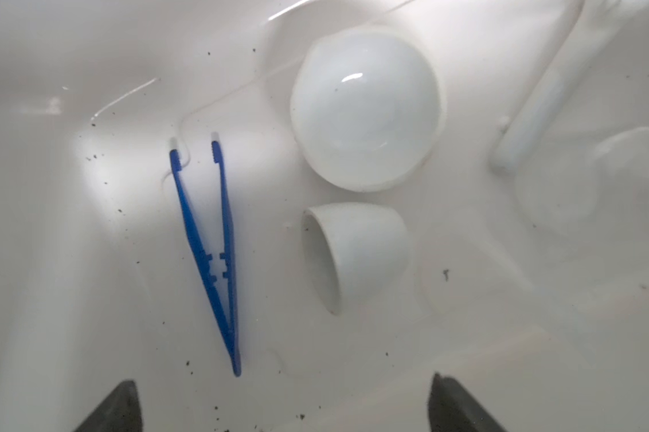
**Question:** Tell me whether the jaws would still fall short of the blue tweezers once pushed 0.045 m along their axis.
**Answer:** yes

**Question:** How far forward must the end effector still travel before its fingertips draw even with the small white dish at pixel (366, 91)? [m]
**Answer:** 0.116 m

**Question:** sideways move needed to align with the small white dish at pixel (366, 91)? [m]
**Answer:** right: 0.040 m

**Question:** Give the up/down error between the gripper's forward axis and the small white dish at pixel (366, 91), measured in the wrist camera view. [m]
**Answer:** up: 0.042 m

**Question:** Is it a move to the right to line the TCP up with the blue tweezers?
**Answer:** no

